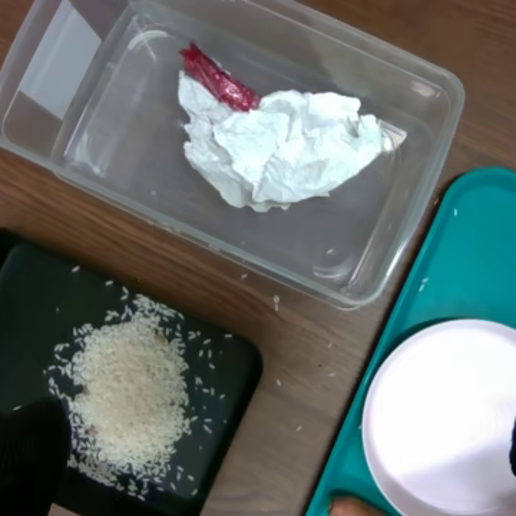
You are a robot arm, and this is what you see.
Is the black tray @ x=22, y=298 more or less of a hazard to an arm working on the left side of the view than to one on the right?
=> more
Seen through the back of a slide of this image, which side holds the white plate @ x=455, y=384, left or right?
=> left
